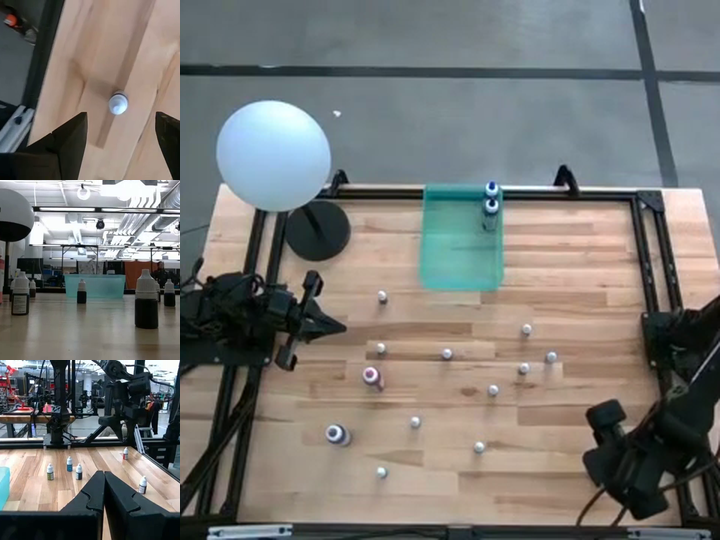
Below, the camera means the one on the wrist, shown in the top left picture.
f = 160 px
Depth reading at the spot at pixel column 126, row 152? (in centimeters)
20.0

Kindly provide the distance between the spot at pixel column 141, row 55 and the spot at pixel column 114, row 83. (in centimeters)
4.4

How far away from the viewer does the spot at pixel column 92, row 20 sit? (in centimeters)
18.8

